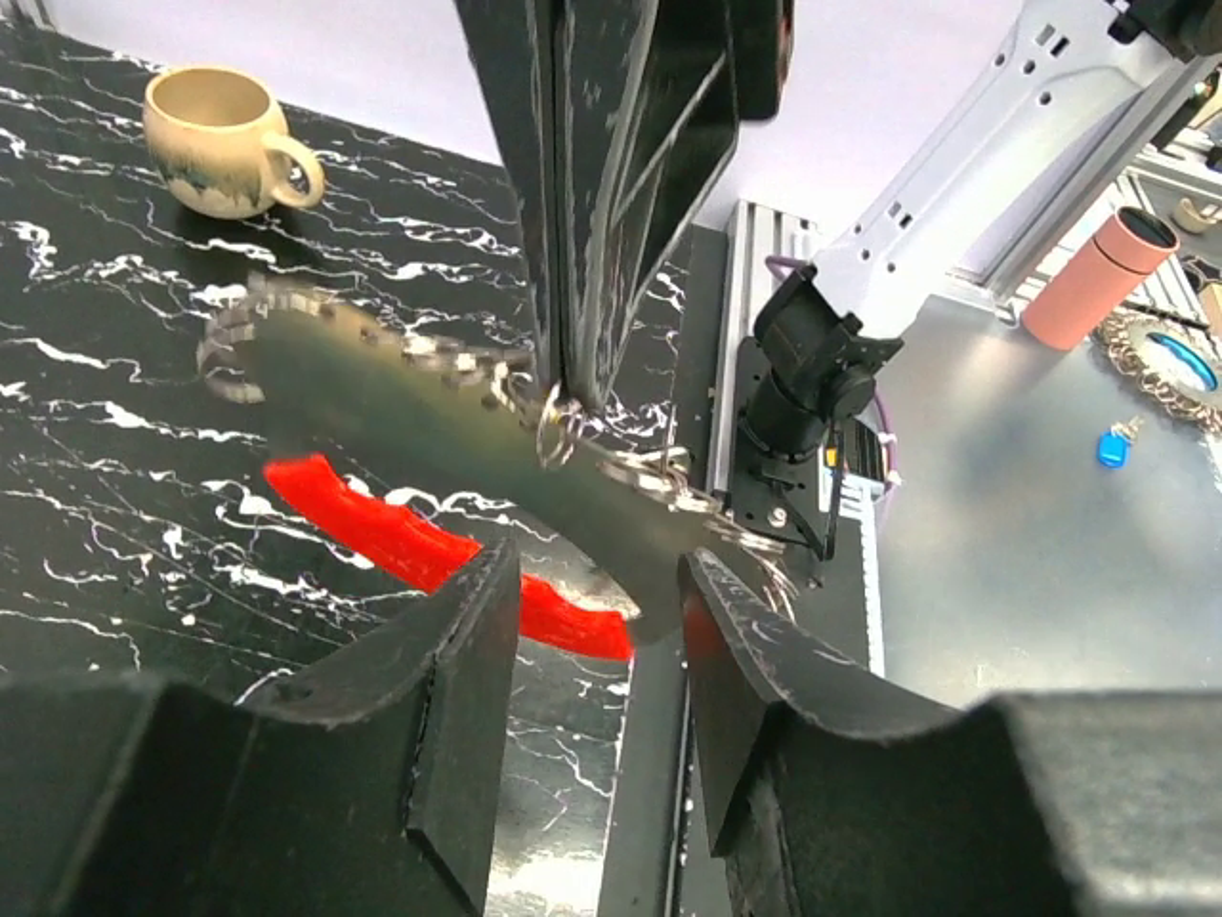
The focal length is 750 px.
The beige mug at (222,151) is approximately ninety-six millimetres in width.
The beige mug at (222,151) appears at a camera distance of five hundred thirty-six millimetres.
